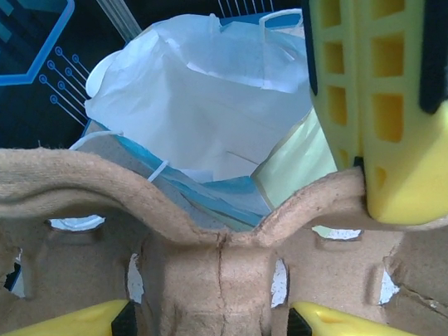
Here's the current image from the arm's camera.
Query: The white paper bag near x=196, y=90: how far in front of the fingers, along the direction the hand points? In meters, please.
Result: roughly 0.339 meters
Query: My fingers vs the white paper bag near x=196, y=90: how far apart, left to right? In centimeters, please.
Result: left: 1.8 centimeters
